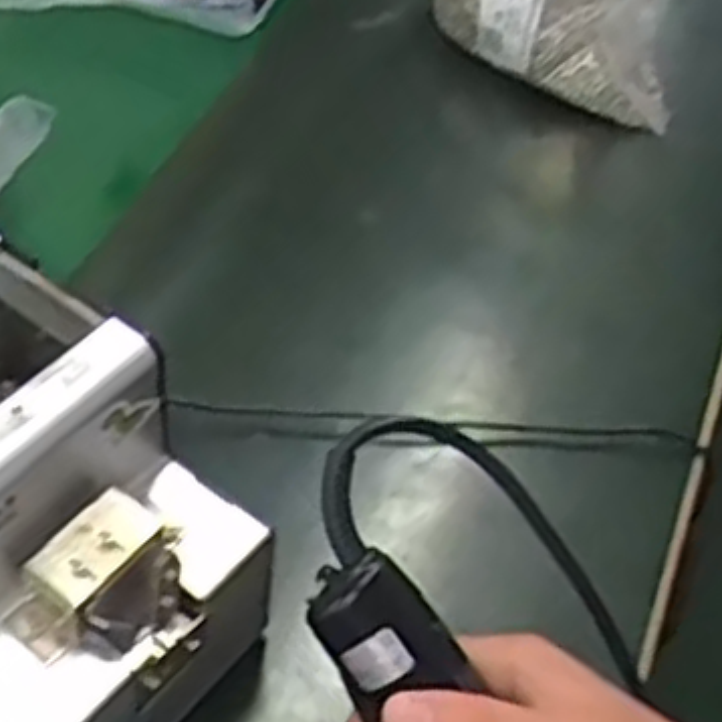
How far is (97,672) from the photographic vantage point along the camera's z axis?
439mm

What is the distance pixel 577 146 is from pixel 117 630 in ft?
1.541

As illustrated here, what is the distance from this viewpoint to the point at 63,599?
17.20 inches

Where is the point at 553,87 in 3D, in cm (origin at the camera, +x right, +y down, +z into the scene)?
(11.9, -17.0, 78.6)

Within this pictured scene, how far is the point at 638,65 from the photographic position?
2.560 ft

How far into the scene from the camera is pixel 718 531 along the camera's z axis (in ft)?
5.487

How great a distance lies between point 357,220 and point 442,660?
32.6cm

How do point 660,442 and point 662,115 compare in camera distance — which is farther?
point 662,115

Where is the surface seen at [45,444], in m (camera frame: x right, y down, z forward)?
(-0.109, 0.029, 0.433)

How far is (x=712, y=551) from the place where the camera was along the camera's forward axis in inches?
66.41

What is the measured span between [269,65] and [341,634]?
19.79 inches

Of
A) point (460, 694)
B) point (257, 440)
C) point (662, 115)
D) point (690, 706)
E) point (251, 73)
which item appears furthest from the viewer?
point (690, 706)

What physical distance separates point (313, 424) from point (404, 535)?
7.2cm

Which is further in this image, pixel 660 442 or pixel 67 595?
pixel 660 442

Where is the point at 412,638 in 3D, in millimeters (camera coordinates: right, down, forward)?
(18, 98, 448)

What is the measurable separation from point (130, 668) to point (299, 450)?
184 millimetres

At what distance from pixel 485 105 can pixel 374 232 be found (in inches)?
6.15

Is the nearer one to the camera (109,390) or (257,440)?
(109,390)

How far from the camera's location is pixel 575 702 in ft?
1.427

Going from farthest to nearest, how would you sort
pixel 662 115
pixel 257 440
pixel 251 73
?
pixel 251 73 → pixel 662 115 → pixel 257 440

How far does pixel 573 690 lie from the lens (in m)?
0.442

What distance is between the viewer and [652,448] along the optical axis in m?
0.616

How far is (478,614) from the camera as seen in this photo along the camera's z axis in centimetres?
56.7
